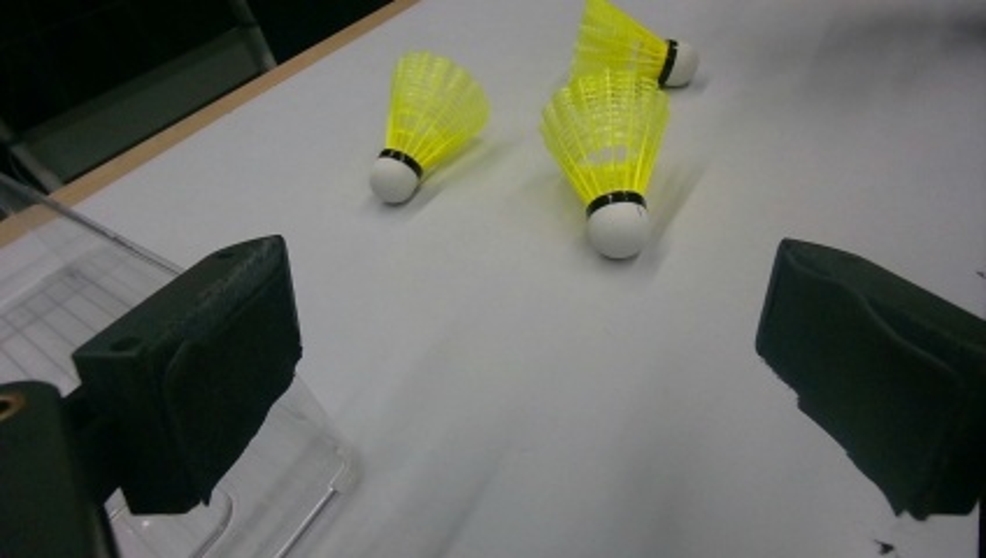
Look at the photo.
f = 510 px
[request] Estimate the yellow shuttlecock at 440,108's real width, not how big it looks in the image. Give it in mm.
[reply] My estimate is 48 mm.
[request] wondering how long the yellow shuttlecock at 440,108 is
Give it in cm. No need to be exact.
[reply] Somewhere around 7 cm.
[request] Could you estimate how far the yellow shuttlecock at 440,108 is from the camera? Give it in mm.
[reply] Depth: 284 mm.
